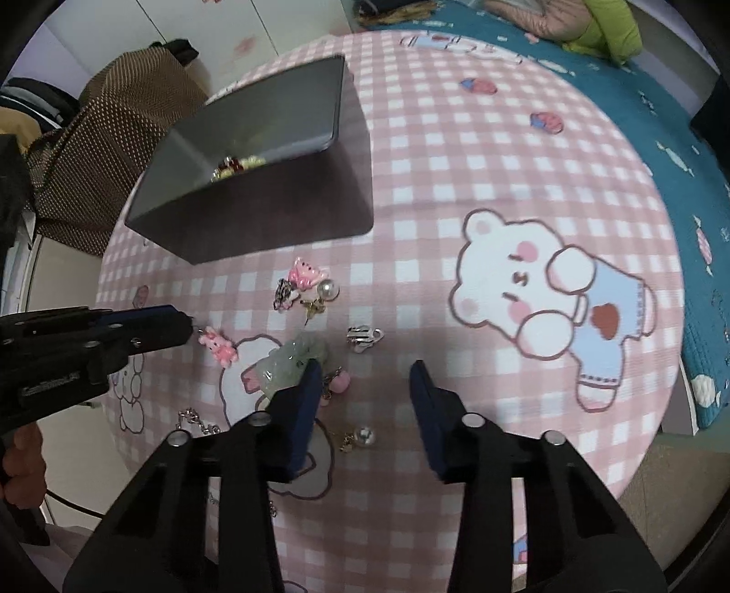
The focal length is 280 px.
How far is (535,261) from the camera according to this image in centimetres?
12.8

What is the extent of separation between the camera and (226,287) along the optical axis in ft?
0.55

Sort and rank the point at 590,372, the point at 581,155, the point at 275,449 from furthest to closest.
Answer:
1. the point at 581,155
2. the point at 590,372
3. the point at 275,449

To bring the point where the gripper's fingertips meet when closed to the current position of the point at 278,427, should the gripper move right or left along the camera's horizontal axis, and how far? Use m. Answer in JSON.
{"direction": "left", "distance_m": 0.027}

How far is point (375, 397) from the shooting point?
129 mm

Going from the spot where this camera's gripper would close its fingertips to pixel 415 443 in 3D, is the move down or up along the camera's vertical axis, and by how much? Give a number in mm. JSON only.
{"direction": "down", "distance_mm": 32}

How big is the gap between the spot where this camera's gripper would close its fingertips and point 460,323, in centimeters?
5.1

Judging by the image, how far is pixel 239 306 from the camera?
0.530ft

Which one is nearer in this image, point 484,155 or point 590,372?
point 590,372

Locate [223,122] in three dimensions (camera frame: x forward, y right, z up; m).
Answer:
(0.158, -0.103, 0.128)

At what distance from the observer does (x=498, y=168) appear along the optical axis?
148mm

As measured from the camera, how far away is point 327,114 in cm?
16.6

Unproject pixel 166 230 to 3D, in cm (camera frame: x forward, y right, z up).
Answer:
(13.2, -11.6, 3.9)

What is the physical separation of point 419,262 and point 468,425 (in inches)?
3.53

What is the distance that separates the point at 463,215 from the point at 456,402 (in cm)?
10.2

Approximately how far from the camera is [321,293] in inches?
5.70

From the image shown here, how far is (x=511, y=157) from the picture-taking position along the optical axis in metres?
0.15

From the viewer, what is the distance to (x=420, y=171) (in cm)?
16.0

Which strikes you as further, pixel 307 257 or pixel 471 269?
pixel 307 257

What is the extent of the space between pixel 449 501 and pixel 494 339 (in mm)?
84

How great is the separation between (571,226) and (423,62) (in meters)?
0.21

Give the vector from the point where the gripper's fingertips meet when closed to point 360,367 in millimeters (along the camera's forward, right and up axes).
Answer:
(6, -3, 2)

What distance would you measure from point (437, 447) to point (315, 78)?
0.20 m

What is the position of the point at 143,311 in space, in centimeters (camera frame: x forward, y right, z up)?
(11.8, -11.9, -0.8)

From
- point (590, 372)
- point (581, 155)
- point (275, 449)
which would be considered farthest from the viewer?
point (581, 155)

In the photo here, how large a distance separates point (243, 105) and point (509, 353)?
220 millimetres
